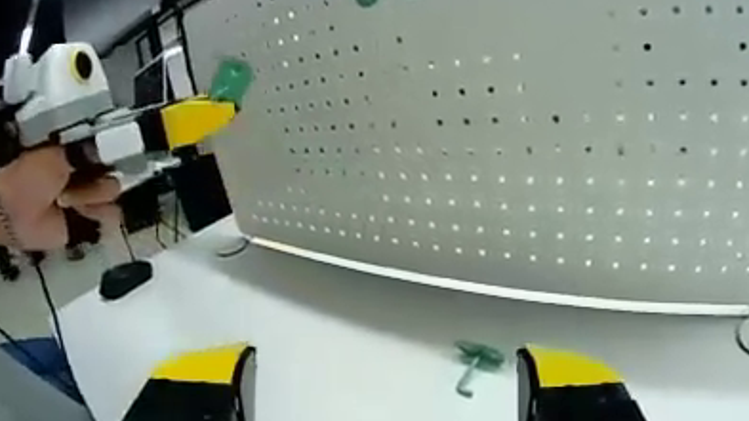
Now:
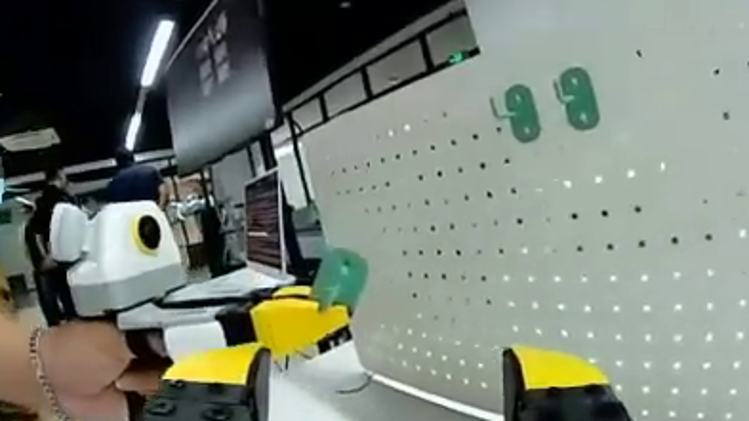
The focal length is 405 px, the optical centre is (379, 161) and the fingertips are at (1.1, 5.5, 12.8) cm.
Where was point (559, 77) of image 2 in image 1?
out of view
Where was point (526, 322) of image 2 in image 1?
[394, 189]
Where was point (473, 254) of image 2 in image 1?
[338, 117]
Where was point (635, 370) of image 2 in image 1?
[496, 236]
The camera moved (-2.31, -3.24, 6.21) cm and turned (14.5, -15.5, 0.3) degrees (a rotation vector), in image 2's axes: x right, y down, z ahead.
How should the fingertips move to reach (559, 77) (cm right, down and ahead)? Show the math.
In image 1: out of view, so can't triangulate
Depth ≈ 27.2 cm
Right of the camera ≈ 13.2 cm
Down from the camera ≈ -6.2 cm
From the fingertips = (right, down, depth) - fingertips = (13.2, -6.2, 27.2) - (1.1, 5.5, 12.8) = (12.1, -11.7, 14.4) cm
Between the fingers? no
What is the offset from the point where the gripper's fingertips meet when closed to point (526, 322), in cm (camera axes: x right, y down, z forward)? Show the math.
In image 1: (394, 189)
Lens distortion: too large to triangulate
Depth ≈ 32.4 cm
Right of the camera ≈ 13.1 cm
Down from the camera ≈ 14.4 cm
From the fingertips = (right, down, depth) - fingertips = (13.1, 14.4, 32.4) - (1.1, 5.5, 12.8) = (12.0, 8.9, 19.6) cm
Between the fingers? no
